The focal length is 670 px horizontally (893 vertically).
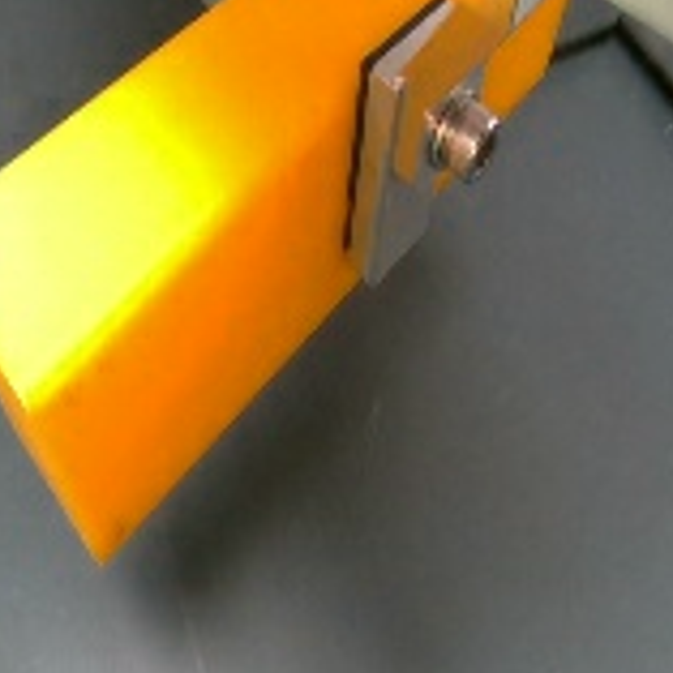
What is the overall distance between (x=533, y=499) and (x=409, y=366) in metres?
0.05

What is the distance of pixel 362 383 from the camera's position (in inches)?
9.18

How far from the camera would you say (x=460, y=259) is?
0.853ft

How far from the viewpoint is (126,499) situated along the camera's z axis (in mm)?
117

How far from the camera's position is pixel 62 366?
0.286ft

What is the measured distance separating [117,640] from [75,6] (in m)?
0.16

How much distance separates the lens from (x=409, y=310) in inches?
9.76

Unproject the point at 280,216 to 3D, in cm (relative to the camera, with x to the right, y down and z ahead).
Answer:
(-0.9, -1.5, 11.2)

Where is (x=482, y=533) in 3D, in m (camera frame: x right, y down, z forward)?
(0.045, 0.046, 0.215)

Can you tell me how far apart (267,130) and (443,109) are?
29 millimetres

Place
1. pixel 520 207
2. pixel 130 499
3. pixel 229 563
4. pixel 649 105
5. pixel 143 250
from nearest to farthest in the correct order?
pixel 143 250 → pixel 130 499 → pixel 229 563 → pixel 520 207 → pixel 649 105

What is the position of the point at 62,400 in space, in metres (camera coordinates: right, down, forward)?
(-0.037, 0.007, 0.089)

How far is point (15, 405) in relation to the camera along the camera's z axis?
94mm

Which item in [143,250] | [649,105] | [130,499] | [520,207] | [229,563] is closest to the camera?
[143,250]

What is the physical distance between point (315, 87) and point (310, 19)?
0.01 meters

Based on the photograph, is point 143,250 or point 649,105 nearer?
point 143,250

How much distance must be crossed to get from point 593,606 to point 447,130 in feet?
0.47

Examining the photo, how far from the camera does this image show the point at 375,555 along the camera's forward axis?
208 millimetres

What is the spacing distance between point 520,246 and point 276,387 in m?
0.11

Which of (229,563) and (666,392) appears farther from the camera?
(666,392)

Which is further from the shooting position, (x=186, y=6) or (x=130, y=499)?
(x=186, y=6)

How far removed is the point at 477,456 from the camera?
226 millimetres

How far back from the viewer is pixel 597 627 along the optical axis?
206 mm
